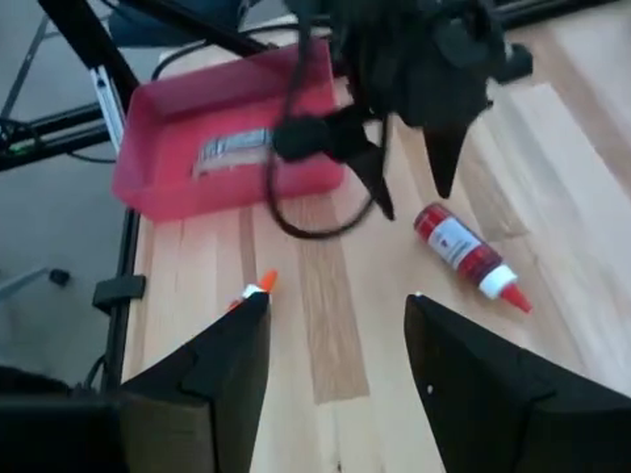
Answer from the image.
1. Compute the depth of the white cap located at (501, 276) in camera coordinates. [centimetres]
~34.3 cm.
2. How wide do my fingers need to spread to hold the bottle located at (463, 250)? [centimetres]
~3.4 cm.
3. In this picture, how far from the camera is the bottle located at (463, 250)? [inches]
~14.2 in.
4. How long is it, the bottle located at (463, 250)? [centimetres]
~12.0 cm.
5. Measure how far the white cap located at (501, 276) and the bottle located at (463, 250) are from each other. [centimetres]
~3.6 cm.
